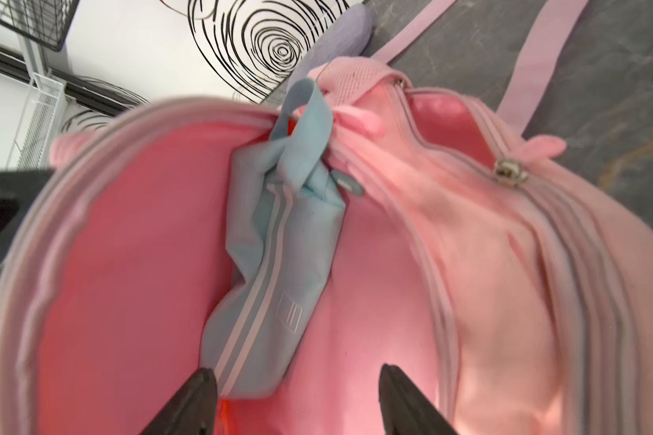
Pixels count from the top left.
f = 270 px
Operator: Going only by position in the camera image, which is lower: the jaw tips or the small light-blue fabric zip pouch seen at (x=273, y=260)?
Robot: the jaw tips
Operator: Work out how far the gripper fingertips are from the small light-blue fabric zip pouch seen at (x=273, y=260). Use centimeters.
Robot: 8.9 centimeters
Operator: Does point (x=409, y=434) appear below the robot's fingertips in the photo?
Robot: yes
